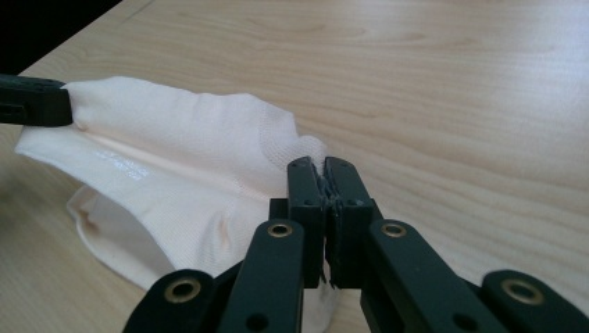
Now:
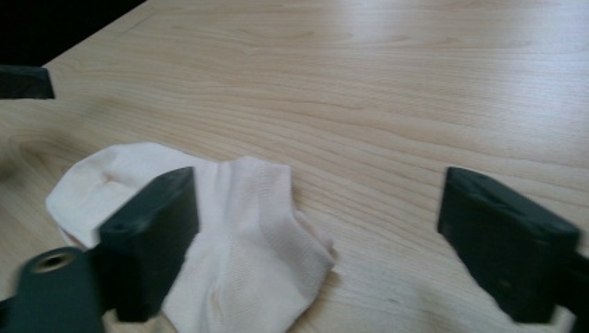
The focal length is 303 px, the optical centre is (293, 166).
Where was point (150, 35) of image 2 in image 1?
[156, 22]
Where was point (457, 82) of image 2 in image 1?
[474, 91]
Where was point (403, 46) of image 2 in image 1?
[419, 46]
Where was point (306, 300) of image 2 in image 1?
[323, 322]
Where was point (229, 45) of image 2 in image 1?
[238, 37]
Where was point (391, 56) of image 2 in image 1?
[406, 57]
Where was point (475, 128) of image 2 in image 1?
[491, 144]
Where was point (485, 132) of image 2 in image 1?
[501, 149]
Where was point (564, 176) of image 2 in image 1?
[580, 202]
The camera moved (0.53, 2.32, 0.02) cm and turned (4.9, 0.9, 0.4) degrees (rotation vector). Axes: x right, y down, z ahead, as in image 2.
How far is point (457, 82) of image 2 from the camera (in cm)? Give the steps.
Same point in image 1: (474, 91)
Lens distortion: small
Without the rotation = (474, 91) rotated by (-4.9, -0.9, -0.4) degrees = (464, 117)
Parallax in y = 117 - 82 = 35 px
Pixels from centre = 117 - 166 = -49 px
Depth = (focal length * move down - pixels from centre * move ahead) / parallax = (303 * 2.32 - (-49) * 0.02) / 35 = (702.96 - (-0.98)) / 35 = 703.94 / 35 = 20.1 cm
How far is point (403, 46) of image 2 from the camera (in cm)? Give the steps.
Same point in image 1: (419, 46)
Lens distortion: small
Without the rotation = (419, 46) rotated by (-4.9, -0.9, -0.4) degrees = (409, 75)
Parallax in y = 75 - 46 = 29 px
Pixels from centre = 75 - 166 = -91 px
Depth = (focal length * move down - pixels from centre * move ahead) / parallax = (303 * 2.32 - (-91) * 0.02) / 29 = (702.96 - (-1.82)) / 29 = 704.78 / 29 = 24.3 cm
